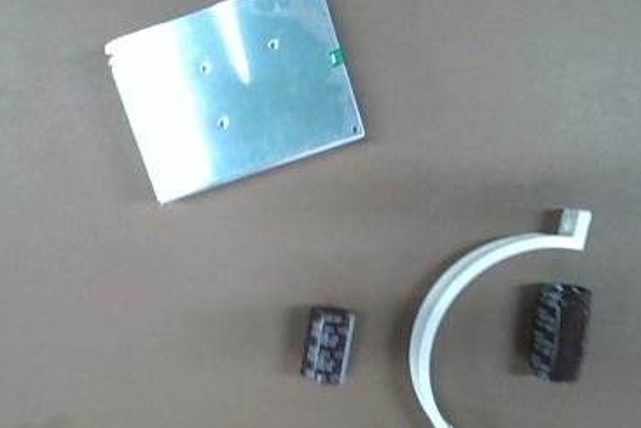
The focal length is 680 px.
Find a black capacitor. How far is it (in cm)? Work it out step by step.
Position in the image: (327, 345)
Opposite edges: (321, 383), (334, 307)
Span in the image = sqrt((334 - 321)^2 + (383 - 307)^2) = 77 px
Actual span ≈ 5.0 cm
Depth = focal length * actual span / span in the image = 680 * 5.0 / 77 = 44.2 cm
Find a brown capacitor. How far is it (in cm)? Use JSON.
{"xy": [558, 331], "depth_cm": 43.5}
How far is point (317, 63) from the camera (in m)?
0.394
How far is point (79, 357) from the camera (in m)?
0.468
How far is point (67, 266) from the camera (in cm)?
45.7
